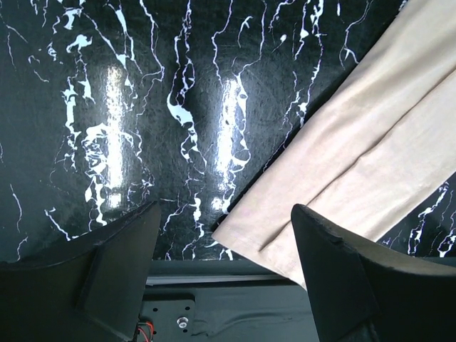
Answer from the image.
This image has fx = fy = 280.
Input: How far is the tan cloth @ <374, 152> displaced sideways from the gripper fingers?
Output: 173 millimeters right
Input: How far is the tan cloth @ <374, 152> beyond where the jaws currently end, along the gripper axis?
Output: 150 millimeters
